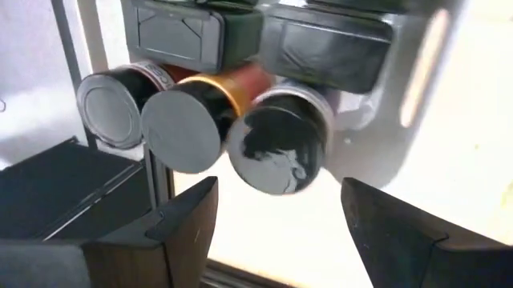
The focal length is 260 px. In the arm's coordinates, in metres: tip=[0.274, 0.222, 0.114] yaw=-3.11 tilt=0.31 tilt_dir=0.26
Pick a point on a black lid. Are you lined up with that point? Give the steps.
Black lid: at (276, 142)
Where the gripper would land: (283, 189)
Gap right in the picture ≈ -0.004 m
Gap up in the picture ≈ 0.021 m
Picture right, in the arm's axes = (cos(yaw), sin(yaw)) = (cos(-3.11), sin(-3.11)) = (-1.000, -0.032)
Picture up, in the arm's axes = (-sin(yaw), cos(yaw)) = (0.032, -1.000)
Move = gap right * picture right + gap up * picture up = -0.004 * (-1.000, -0.032) + 0.021 * (0.032, -1.000) = (0.005, -0.021) m
Target = tip + move = (0.274, 0.222) + (0.005, -0.021) = (0.279, 0.201) m
Length of the move = sqrt(0.005^2 + (-0.021)^2) = 0.022 m
Lined up (within 0.02 m)? 0.022 >= 0.02, so no
